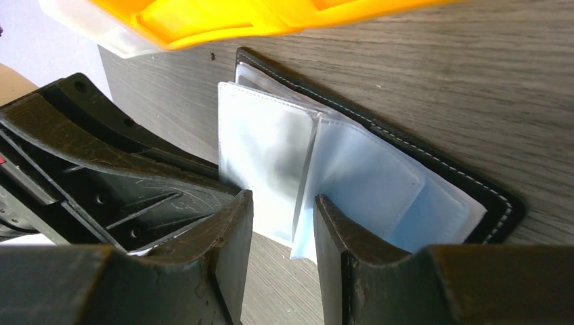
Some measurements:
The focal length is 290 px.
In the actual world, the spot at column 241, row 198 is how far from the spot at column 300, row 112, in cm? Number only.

4.6

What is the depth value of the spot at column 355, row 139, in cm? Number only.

12.5

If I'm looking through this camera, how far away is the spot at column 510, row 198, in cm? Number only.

8.9

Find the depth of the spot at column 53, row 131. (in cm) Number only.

14.2

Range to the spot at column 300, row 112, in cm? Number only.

13.1

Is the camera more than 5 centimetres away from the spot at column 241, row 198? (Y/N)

Y

